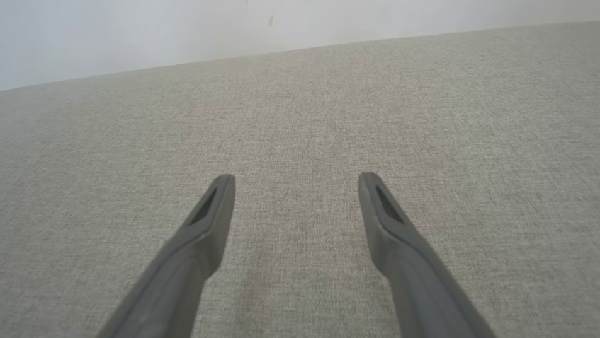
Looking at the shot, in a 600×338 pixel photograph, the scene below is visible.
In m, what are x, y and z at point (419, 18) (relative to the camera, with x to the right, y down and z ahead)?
(0.188, -0.235, 0.477)

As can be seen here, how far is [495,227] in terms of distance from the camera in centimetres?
13.2

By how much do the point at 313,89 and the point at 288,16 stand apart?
1.021 ft

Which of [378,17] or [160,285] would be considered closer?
[160,285]

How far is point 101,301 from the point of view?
0.136 metres

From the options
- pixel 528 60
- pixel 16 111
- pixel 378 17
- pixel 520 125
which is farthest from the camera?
pixel 378 17

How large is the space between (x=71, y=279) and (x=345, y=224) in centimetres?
13.4

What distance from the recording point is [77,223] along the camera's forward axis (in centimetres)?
17.2

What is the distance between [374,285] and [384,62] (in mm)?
213

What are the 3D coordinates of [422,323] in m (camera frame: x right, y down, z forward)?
(0.026, 0.032, 0.063)

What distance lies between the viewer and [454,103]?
0.205m

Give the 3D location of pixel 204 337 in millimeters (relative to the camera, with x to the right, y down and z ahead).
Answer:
(-37, 66, 119)

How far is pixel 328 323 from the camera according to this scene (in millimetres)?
115

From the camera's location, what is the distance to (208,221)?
0.087 meters

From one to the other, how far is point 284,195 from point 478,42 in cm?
25.7

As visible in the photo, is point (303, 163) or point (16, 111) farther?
point (16, 111)

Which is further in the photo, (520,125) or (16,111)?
(16,111)

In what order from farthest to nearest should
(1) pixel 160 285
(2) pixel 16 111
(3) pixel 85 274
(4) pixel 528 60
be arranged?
(2) pixel 16 111 > (4) pixel 528 60 > (3) pixel 85 274 > (1) pixel 160 285

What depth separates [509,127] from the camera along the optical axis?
0.588 ft

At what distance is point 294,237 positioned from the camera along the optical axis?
144mm

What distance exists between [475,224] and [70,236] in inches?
8.07

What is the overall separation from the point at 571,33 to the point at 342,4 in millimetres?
303

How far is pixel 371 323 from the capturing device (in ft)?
0.371
